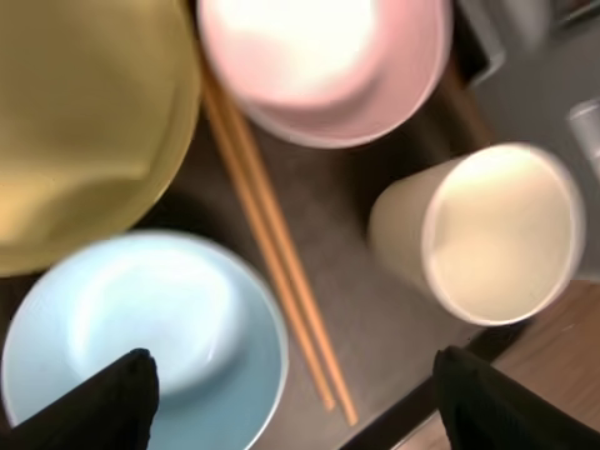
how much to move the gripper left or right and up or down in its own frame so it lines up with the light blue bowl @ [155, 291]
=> Shift 7.3 cm to the left and 5.6 cm down.
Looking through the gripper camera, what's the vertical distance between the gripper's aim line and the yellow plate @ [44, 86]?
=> Roughly 4.6 cm up.
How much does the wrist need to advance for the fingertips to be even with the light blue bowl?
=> Close to 10.9 cm.
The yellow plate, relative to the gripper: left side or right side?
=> I'm going with left.
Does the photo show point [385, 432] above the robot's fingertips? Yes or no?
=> No.
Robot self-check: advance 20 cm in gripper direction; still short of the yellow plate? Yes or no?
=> no
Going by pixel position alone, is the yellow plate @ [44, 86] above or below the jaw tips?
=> The yellow plate @ [44, 86] appears above the jaw tips in the image.
